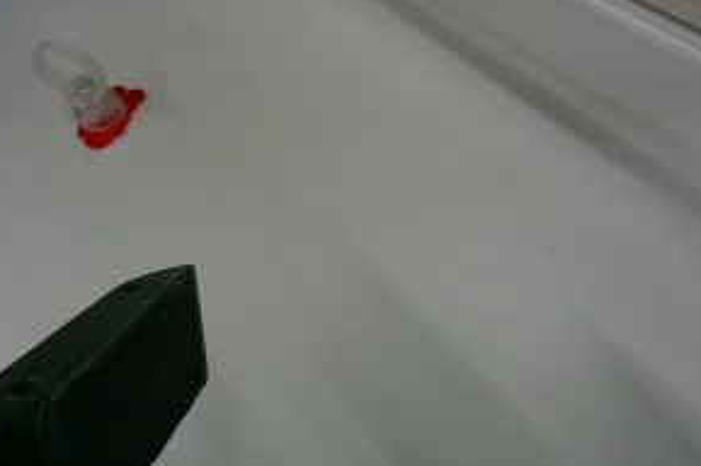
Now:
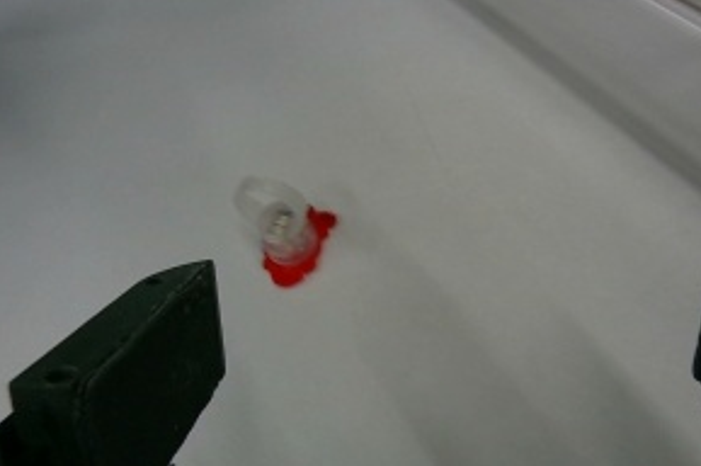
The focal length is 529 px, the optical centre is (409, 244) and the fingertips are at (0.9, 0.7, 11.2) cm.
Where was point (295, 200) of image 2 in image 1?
[94, 67]
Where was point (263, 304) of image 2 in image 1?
[74, 163]
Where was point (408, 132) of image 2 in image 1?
[213, 23]
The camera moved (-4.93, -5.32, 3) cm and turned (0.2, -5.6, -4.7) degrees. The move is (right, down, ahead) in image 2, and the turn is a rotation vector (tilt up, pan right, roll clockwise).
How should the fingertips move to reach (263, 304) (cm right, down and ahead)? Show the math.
Same point in image 1: (74, 163)
Lens distortion: small
Without the rotation = (74, 163) rotated by (-0.2, 5.6, 4.7) degrees = (150, 145)
Disparity in y = 145 - 304 = -159 px
Pixels from centre = 145 - 244 = -99 px
Depth = (focal length · move down - pixels from centre · move ahead) / disparity = (529 · (-5.32) - (-99) · 3) / (-159) = (-2814.28 - (-297)) / (-159) = -2517.28 / (-159) = 15.8 cm
Right of the camera = (x - centre x) · depth / focal length = (263 - 409) · 15.8 / 529 = -4.4 cm
Down from the camera = (y - centre y) · depth / focal length = (304 - 244) · 15.8 / 529 = 1.8 cm
From the fingertips = (right, down, depth) - fingertips = (-4.4, 1.8, 15.8) - (0.9, 0.7, 11.2) = (-5.3, 1.1, 4.6) cm
Would the fingertips close on that exact spot? no
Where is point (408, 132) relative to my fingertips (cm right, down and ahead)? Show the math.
Same point in image 1: (213, 23)
Lens distortion: small
Without the rotation = (213, 23) rotated by (-0.2, 5.6, 4.7) degrees = (288, 19)
Disparity in x = 288 - 408 = -120 px
Pixels from centre = 288 - 409 = -121 px
Depth = (focal length · move right - pixels from centre · move ahead) / disparity = (529 · (-4.93) - (-121) · 3) / (-120) = (-2607.97 - (-363)) / (-120) = -2244.97 / (-120) = 18.7 cm
Right of the camera = (x - centre x) · depth / focal length = (408 - 409) · 18.7 / 529 = 0.0 cm
Down from the camera = (y - centre y) · depth / focal length = (132 - 244) · 18.7 / 529 = -4.0 cm
From the fingertips = (right, down, depth) - fingertips = (0.0, -4.0, 18.7) - (0.9, 0.7, 11.2) = (-0.9, -4.7, 7.5) cm
Would the fingertips close on that exact spot? no
